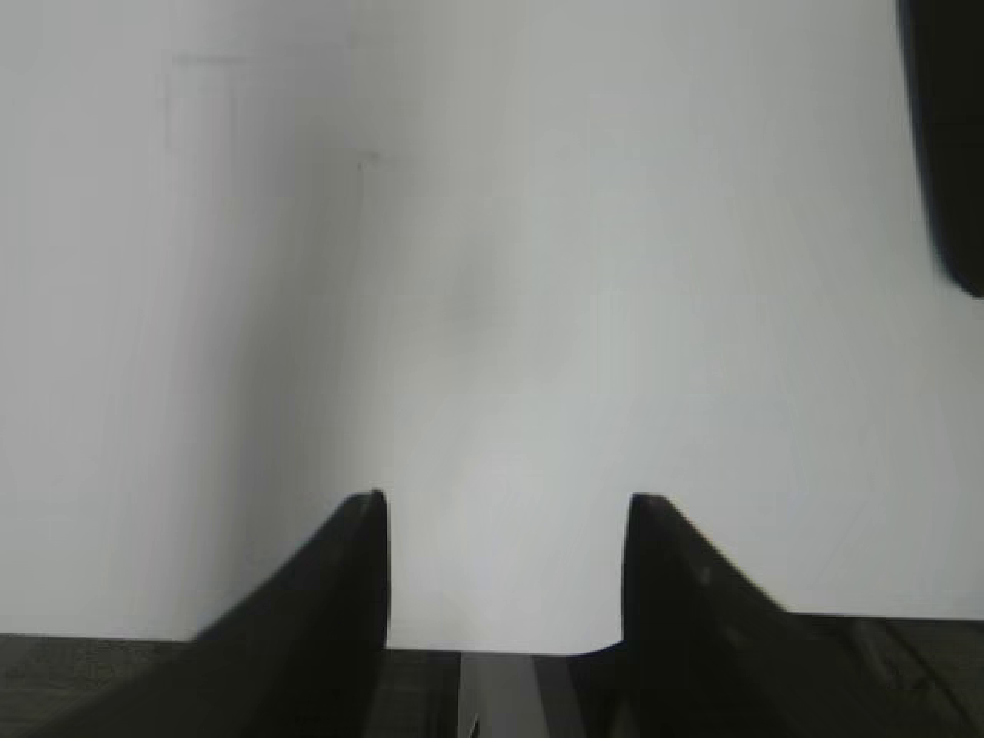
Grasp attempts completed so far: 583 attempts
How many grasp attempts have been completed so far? 583 attempts
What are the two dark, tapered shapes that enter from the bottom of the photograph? They appear to be the fingers of the gripper on which the camera is mounted.
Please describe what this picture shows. The picture shows a mostly bare, whitish surface with faint shadows, two dark gripper fingers at the bottom, and part of a black object with a rounded corner at the upper right.
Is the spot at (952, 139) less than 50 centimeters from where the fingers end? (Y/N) Y
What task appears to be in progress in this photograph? No specific task is evident, as the open gripper is simply positioned over a pale surface without holding anything.
